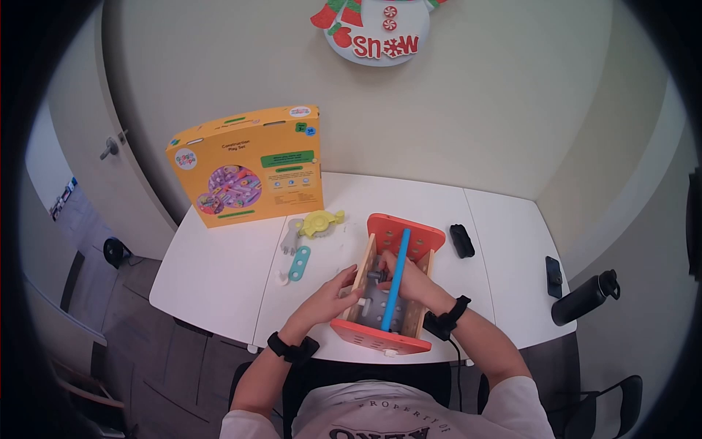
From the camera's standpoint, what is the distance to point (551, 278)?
1.873 ft

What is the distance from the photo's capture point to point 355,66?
48.4cm

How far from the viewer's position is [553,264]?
2.019ft

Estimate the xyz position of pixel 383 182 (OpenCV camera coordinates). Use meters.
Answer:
(0.070, -0.136, 0.732)

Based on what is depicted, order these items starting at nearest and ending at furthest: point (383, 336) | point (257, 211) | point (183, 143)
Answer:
point (383, 336) < point (183, 143) < point (257, 211)

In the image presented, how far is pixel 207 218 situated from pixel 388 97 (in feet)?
2.08

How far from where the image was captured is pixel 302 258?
57.4cm

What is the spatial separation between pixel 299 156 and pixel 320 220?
0.605ft

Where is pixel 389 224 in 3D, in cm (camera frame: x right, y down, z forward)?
(6.0, 0.2, 48.3)

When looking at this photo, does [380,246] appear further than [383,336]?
Yes

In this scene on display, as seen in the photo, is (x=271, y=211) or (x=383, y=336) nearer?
(x=383, y=336)

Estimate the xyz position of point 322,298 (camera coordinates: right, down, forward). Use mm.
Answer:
(-75, 139, 404)

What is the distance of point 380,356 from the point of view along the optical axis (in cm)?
42.6

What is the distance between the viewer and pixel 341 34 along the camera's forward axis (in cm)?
38.0

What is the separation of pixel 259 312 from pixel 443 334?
416 mm

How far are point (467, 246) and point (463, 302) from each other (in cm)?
29.0

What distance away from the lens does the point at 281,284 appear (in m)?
0.52

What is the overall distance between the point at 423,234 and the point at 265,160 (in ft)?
1.34

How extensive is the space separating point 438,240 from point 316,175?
1.116ft

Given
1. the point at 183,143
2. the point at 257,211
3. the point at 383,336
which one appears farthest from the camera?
the point at 257,211

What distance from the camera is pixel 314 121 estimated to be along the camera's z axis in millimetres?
455

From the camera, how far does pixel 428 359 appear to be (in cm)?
43.1
